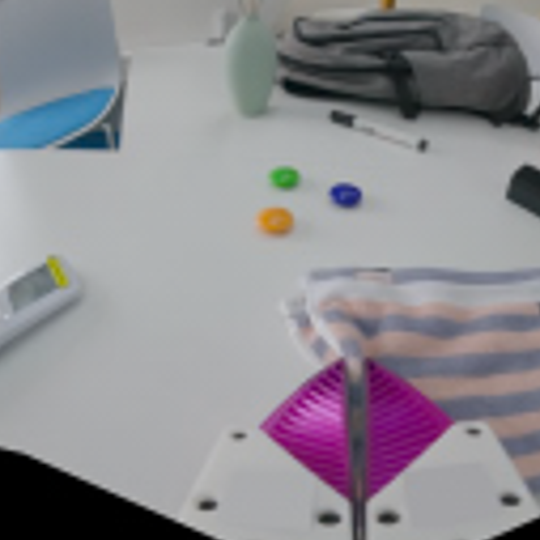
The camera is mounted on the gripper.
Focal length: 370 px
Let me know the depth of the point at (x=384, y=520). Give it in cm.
6.9cm.
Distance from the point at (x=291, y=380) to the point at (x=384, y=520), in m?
0.145m.
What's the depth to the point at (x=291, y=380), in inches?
8.4in.
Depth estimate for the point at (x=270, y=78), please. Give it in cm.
46.7cm.
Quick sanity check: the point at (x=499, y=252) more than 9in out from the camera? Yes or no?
Yes.
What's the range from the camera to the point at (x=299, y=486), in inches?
3.2in.
